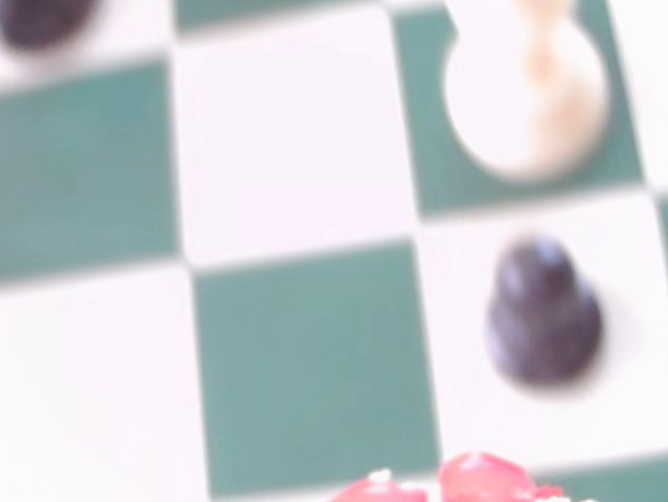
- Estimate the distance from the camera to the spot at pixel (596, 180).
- Approximately 195 mm.
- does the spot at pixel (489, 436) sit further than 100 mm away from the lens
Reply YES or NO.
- YES.
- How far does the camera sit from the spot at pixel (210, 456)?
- Approximately 194 mm.
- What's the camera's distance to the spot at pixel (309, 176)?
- Approximately 204 mm.
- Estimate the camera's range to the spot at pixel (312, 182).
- Approximately 204 mm.
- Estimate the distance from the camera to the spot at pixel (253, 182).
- Approximately 205 mm.
